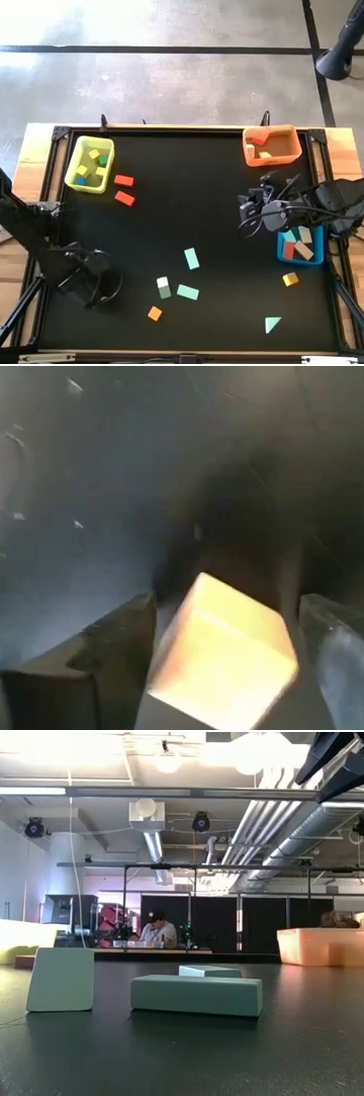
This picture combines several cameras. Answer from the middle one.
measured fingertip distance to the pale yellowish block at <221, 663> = 30 mm
